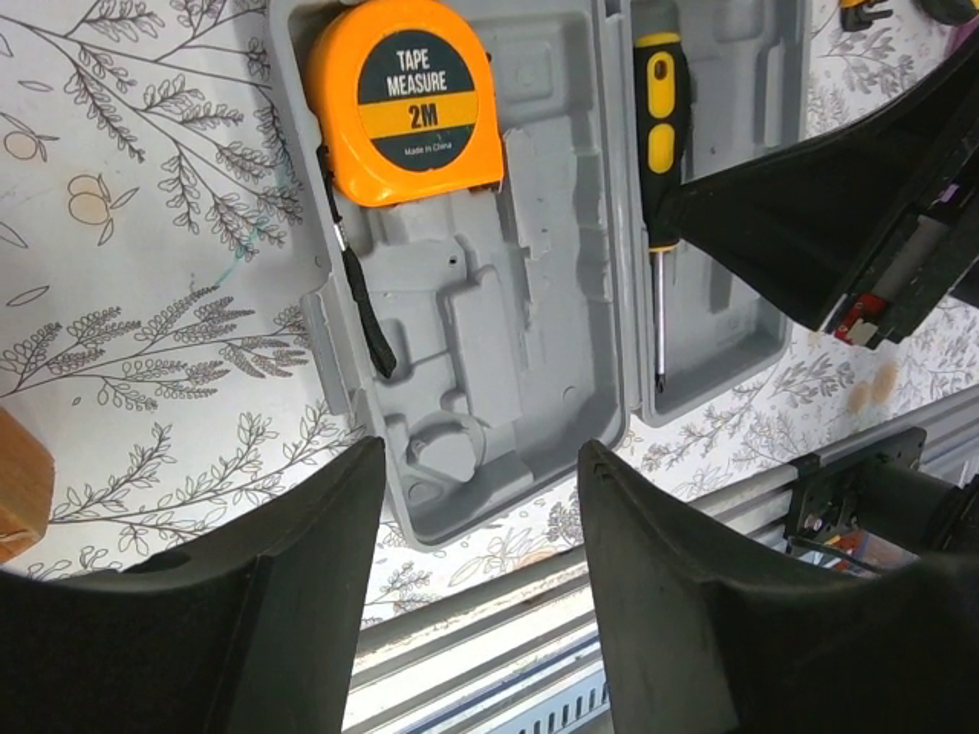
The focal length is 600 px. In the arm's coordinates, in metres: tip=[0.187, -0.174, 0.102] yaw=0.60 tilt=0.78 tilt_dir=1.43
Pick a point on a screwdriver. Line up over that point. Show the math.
Screwdriver: pixel (664, 95)
Spot straight below the gripper: (364, 372)
Gap right in the picture ≈ 0.128 m
Gap up in the picture ≈ 0.095 m
Picture right, in the arm's axes = (cos(yaw), sin(yaw)) = (cos(0.60), sin(0.60)) = (0.825, 0.565)
Picture up, in the arm's axes = (-sin(yaw), cos(yaw)) = (-0.565, 0.825)
Move = gap right · picture right + gap up · picture up = 0.128 · (0.825, 0.565) + 0.095 · (-0.565, 0.825) = (0.052, 0.151) m
New position = tip + move = (0.187, -0.174) + (0.052, 0.151) = (0.239, -0.023) m
Length of the move = √(0.052² + 0.151²) = 0.160 m
Lined up before moving (within 0.02 m)? 0.160 ≥ 0.02, so no
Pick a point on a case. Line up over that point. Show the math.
Case: pixel (511, 294)
Spot straight below the gripper: (364, 372)
Gap right in the picture ≈ 0.065 m
Gap up in the picture ≈ 0.020 m
Picture right, in the arm's axes = (cos(yaw), sin(yaw)) = (cos(0.60), sin(0.60)) = (0.825, 0.565)
Picture up, in the arm's axes = (-sin(yaw), cos(yaw)) = (-0.565, 0.825)
Move = gap right · picture right + gap up · picture up = 0.065 · (0.825, 0.565) + 0.020 · (-0.565, 0.825) = (0.042, 0.053) m
New position = tip + move = (0.187, -0.174) + (0.042, 0.053) = (0.229, -0.121) m
Length of the move = √(0.042² + 0.053²) = 0.068 m
Lined up before moving (within 0.02 m)? 0.068 ≥ 0.02, so no
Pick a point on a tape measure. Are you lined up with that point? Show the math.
Tape measure: pixel (400, 77)
Spot straight below the gripper: (364, 372)
Gap right in the picture ≈ 0.013 m
Gap up in the picture ≈ 0.094 m
Picture right, in the arm's axes = (cos(yaw), sin(yaw)) = (cos(0.60), sin(0.60)) = (0.825, 0.565)
Picture up, in the arm's axes = (-sin(yaw), cos(yaw)) = (-0.565, 0.825)
Move = gap right · picture right + gap up · picture up = 0.013 · (0.825, 0.565) + 0.094 · (-0.565, 0.825) = (-0.042, 0.085) m
New position = tip + move = (0.187, -0.174) + (-0.042, 0.085) = (0.145, -0.089) m
Length of the move = √((-0.042)² + 0.085²) = 0.095 m
Lined up (within 0.02 m)? 0.095 ≥ 0.02, so no
